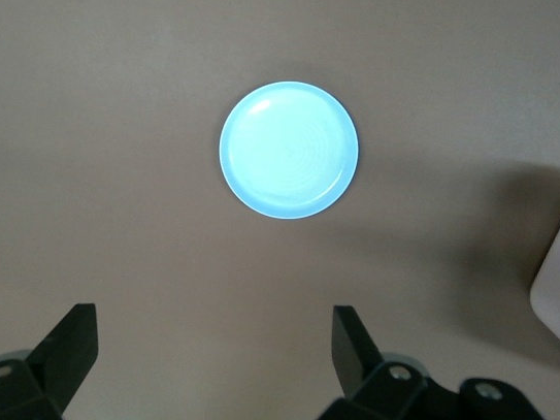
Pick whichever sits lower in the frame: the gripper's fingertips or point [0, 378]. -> point [0, 378]
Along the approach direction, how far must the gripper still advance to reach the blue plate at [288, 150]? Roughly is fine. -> ~39 cm
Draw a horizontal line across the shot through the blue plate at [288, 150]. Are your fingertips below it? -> yes
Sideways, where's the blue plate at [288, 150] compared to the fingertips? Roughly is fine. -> 8 cm right
